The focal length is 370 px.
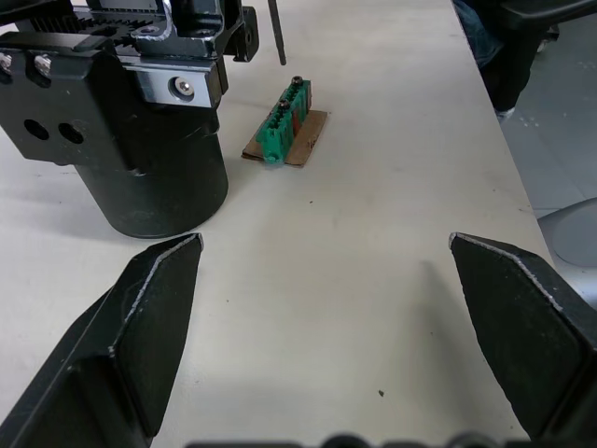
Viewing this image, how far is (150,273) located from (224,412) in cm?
4.4

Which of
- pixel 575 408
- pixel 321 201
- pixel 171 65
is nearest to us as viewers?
pixel 575 408

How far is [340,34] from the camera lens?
0.245m

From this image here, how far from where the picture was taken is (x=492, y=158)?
0.152 meters

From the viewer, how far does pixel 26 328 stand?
0.110 m

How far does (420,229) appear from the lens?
0.421 feet

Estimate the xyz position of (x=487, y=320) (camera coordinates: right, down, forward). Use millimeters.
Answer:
(43, 23, 85)

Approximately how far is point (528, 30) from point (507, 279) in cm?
88.3

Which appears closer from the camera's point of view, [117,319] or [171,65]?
[117,319]

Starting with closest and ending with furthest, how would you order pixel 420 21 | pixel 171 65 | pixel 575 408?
pixel 575 408 < pixel 171 65 < pixel 420 21

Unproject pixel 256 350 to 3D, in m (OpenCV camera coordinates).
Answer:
(-0.012, 0.036, 0.103)

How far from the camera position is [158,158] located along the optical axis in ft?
0.340

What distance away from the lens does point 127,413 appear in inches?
2.46

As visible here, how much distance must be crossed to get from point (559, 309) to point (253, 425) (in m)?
0.071

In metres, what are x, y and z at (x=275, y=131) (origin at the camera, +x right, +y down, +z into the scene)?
(-0.010, -0.035, 0.146)

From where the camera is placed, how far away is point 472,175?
0.477 feet

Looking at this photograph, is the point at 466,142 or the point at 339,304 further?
the point at 466,142

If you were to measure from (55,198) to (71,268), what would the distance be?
0.041 m

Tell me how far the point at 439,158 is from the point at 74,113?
0.130 meters

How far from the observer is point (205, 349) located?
0.104 metres

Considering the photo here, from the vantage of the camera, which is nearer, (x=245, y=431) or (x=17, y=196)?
(x=245, y=431)

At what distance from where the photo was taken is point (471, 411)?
0.089 m
